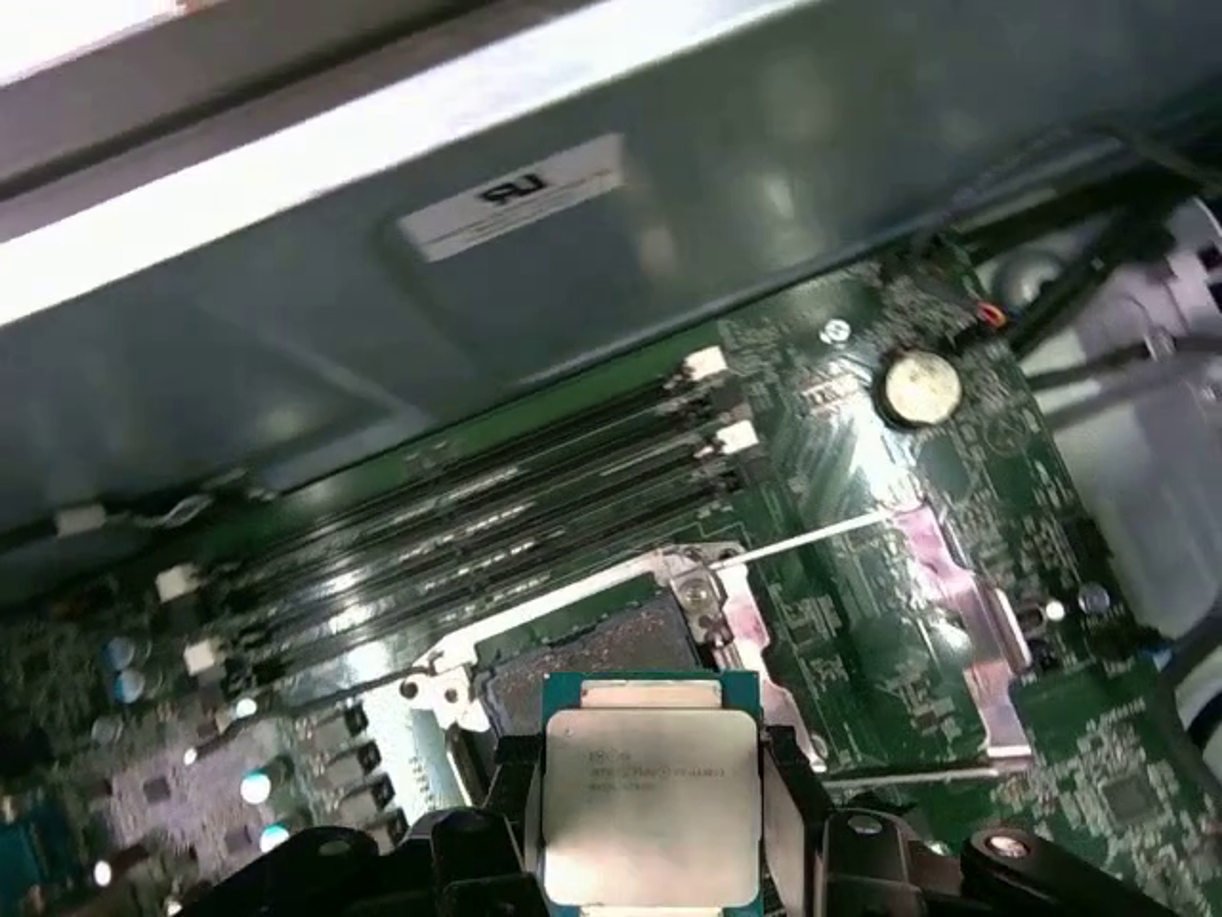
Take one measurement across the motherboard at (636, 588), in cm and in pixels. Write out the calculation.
Actual span: about 29.2 cm
Edges: (67, 589), (1117, 588)
Apparent span = sqrt((1117 - 67)^2 + (589 - 588)^2) = 1050 px
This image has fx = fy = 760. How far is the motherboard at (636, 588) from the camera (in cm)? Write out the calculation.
Depth = focal length * actual span / apparent span = 760 * 29.2 / 1050 = 21.1 cm
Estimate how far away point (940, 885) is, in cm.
10.5
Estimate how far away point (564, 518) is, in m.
0.208
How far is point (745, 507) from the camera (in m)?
0.209
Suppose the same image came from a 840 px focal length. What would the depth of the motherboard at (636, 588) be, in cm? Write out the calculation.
Depth = focal length * actual span / apparent span = 840 * 29.2 / 1050 = 23.4 cm
